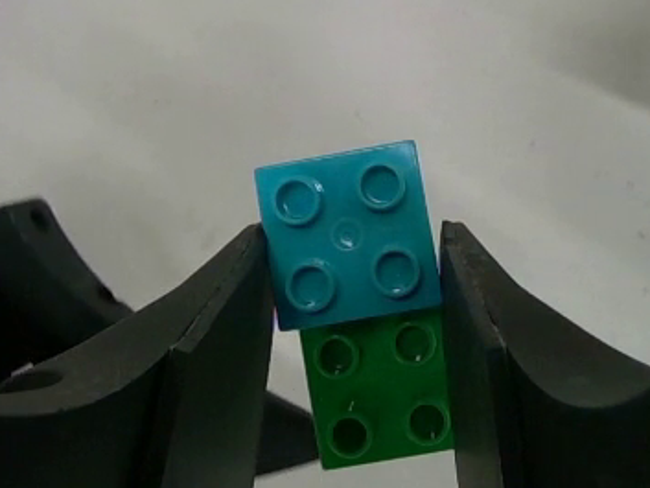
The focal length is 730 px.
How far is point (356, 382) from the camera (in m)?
0.148
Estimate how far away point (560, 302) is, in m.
0.287
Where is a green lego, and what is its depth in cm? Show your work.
Location: (374, 369)
Edges: (369, 318), (391, 457)
Apparent span = √((391 − 369)² + (457 − 318)²) = 141 px
Physical span ≈ 2.9 cm
Distance = focal length × physical span / apparent span = 730 × 2.9 / 141 = 15.0 cm
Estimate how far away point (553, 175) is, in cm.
30.0
